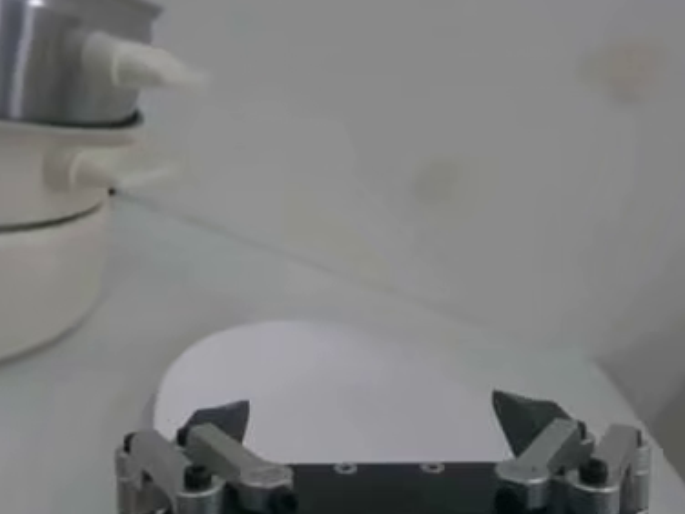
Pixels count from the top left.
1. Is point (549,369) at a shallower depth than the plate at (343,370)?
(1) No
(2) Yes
1
